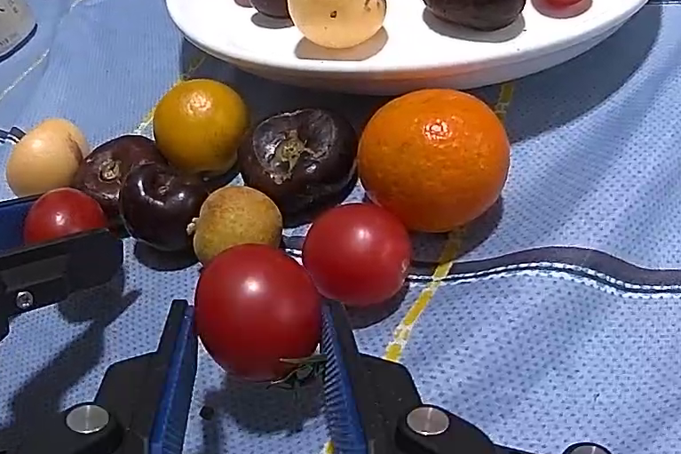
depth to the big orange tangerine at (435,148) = 0.142 meters.
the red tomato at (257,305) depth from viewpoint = 0.113 meters.
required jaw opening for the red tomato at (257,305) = 0.028 meters.
